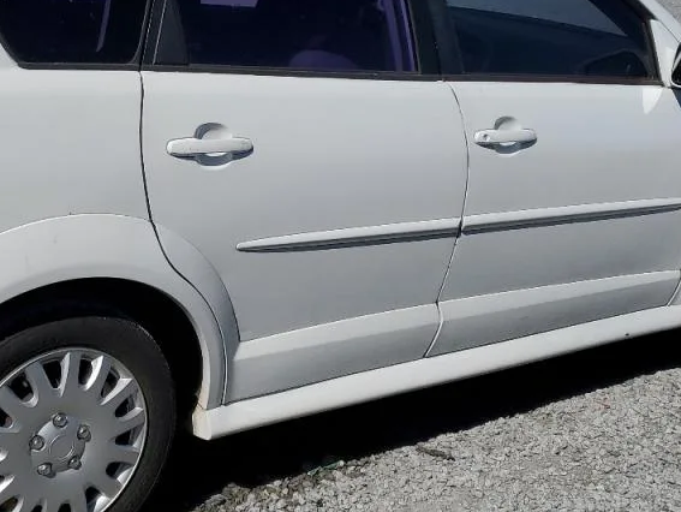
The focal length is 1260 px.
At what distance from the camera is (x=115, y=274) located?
3.06 m

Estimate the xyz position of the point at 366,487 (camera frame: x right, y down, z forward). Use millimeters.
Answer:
(75, 700, 3895)

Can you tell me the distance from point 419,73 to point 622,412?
159cm

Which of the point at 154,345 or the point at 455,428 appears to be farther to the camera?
the point at 455,428

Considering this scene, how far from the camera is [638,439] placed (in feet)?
14.4

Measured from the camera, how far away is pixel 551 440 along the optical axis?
4334mm

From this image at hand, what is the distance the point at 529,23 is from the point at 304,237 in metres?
1.34

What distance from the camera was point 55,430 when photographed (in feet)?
10.3

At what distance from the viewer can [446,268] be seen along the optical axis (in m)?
3.84

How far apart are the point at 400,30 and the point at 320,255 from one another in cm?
72

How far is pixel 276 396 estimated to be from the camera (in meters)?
3.60

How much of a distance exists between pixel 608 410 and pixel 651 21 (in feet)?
4.45

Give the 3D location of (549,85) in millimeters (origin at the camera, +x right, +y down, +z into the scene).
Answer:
(646, -532, 4027)

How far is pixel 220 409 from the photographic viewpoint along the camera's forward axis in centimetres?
347

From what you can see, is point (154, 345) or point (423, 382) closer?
point (154, 345)

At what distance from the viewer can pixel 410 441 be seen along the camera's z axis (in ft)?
13.9

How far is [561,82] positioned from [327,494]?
1480 millimetres

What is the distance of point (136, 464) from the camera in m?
3.34

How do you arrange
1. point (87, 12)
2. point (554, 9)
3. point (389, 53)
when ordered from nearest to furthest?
point (87, 12), point (389, 53), point (554, 9)

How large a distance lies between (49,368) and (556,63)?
6.44 feet

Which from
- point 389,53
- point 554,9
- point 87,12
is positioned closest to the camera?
point 87,12

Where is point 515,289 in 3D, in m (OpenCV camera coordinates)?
(0.55, 0.10, 4.09)

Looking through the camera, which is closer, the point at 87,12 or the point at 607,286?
the point at 87,12
